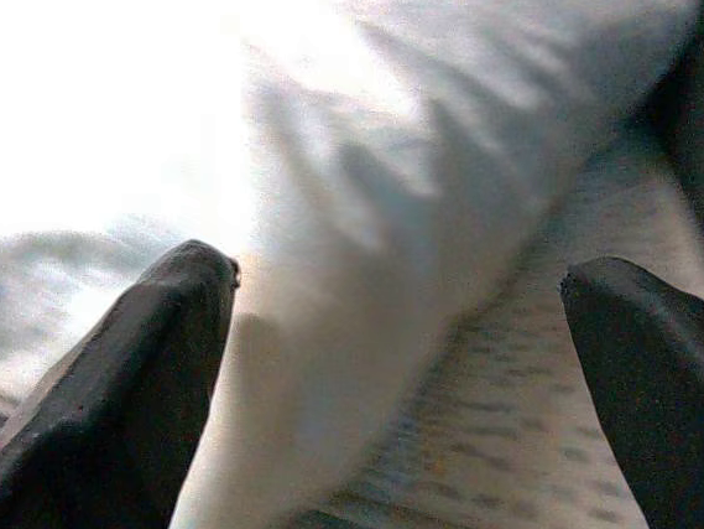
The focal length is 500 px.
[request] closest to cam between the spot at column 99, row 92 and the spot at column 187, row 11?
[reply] the spot at column 99, row 92
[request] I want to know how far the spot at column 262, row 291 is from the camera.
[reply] 128 millimetres
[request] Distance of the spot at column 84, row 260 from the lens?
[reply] 129 millimetres
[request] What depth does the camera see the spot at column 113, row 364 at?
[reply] 63 millimetres
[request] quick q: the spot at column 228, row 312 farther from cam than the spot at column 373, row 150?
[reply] no
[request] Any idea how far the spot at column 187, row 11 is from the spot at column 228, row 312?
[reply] 127 millimetres
